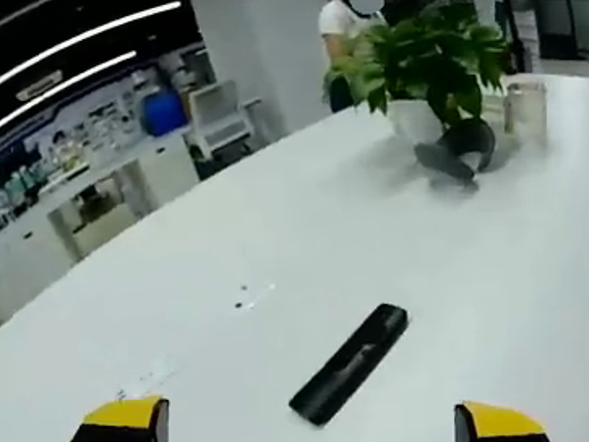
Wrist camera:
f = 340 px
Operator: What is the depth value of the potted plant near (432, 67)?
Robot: approximately 52.4 centimetres
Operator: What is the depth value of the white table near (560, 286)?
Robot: approximately 28.7 centimetres
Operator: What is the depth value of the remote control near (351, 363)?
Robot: approximately 30.1 centimetres
